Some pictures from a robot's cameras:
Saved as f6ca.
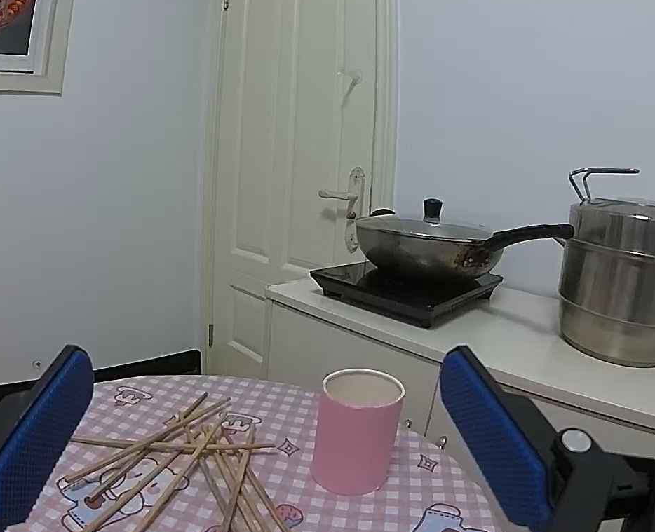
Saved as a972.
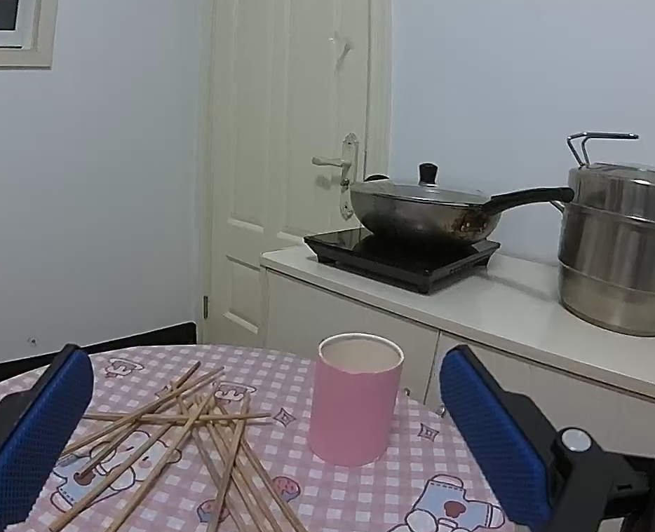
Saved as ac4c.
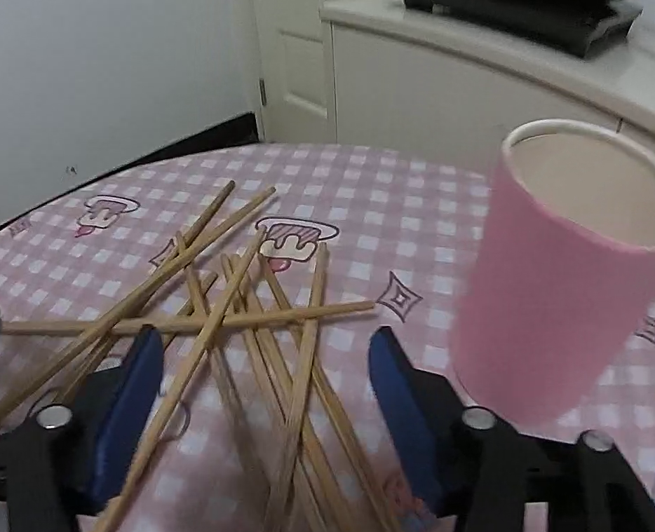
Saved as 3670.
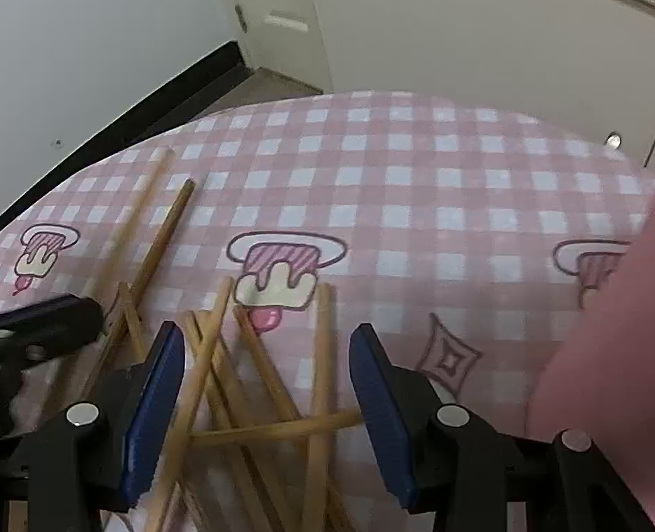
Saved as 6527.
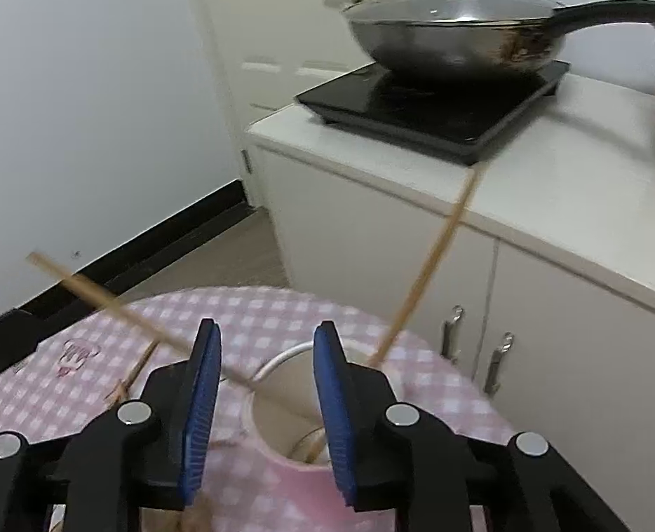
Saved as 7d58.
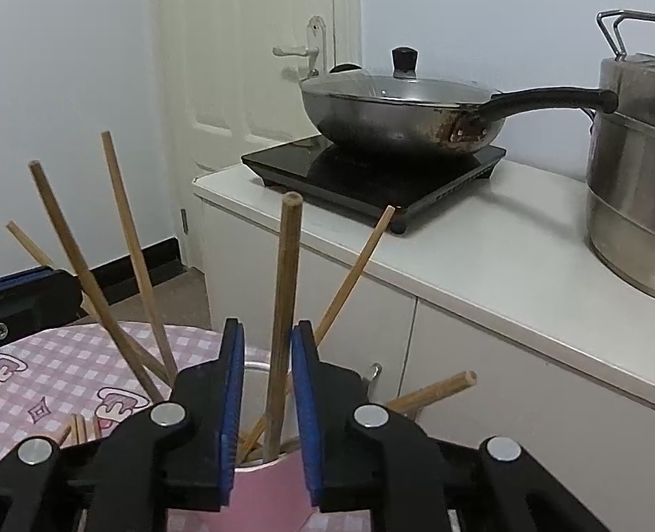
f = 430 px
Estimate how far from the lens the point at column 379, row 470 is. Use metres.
0.071
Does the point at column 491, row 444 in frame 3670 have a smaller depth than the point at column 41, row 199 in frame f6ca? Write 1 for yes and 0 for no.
1
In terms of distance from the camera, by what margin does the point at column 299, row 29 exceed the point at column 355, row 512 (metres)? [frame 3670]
1.091
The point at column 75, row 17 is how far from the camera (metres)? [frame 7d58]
1.156
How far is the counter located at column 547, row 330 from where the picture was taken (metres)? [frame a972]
0.559
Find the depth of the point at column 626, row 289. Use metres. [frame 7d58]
0.392
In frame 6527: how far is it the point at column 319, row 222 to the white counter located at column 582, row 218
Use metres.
0.349
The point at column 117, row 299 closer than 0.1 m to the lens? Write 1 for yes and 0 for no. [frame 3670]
0
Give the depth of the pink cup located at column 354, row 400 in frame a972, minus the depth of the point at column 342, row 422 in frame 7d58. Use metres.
0.280
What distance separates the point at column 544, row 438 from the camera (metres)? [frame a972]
0.081
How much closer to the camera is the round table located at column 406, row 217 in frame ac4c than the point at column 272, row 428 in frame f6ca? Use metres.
0.215
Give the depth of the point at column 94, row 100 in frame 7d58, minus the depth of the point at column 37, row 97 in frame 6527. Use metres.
0.196
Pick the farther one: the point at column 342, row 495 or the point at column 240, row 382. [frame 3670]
point at column 240, row 382
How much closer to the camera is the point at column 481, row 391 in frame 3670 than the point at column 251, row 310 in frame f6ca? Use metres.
1.579
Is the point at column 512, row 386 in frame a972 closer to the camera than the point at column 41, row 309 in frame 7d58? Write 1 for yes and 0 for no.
0
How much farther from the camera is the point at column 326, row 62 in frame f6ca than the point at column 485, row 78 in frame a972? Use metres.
0.370
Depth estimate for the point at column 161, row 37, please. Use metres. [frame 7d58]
1.376
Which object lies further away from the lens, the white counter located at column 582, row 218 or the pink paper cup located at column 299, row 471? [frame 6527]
white counter
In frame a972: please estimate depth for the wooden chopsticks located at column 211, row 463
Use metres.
0.358
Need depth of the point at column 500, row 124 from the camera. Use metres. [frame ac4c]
0.396
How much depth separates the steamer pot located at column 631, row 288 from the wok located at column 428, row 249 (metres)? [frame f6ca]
0.227
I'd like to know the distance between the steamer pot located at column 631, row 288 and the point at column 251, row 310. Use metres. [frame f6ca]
1.421
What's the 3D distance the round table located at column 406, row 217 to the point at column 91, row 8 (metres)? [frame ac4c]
1.382
